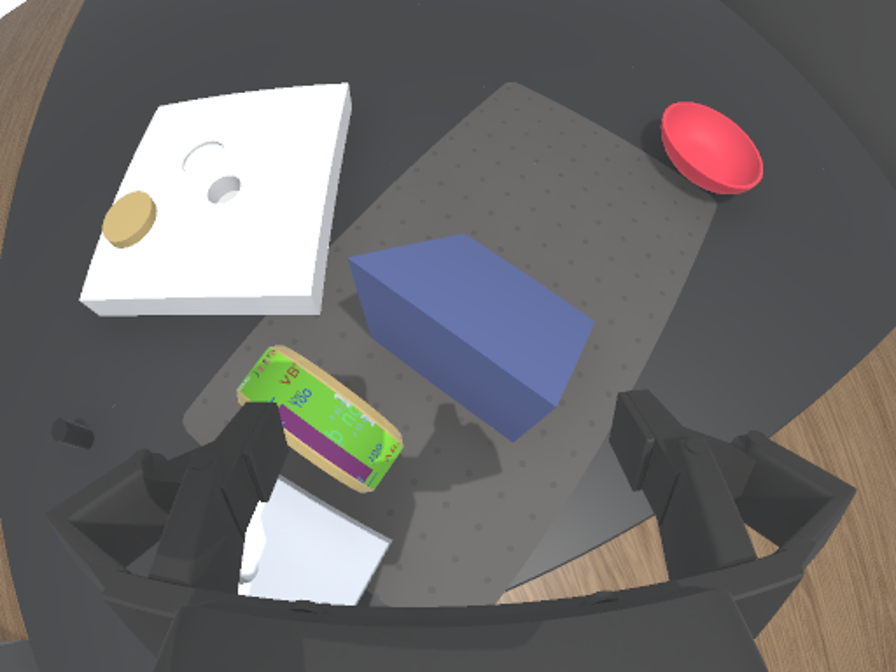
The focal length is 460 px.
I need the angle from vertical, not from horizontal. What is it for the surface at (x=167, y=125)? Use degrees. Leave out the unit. 90
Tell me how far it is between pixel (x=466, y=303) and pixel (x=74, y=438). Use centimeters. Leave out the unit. 27.0
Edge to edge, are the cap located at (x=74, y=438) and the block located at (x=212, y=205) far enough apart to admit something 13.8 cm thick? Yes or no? no
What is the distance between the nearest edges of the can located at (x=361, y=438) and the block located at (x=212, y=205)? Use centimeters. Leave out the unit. 4.2
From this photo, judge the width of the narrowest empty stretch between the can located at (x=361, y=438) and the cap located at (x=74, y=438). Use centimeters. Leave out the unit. 14.2
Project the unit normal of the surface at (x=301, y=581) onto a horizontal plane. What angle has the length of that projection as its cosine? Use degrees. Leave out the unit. 90
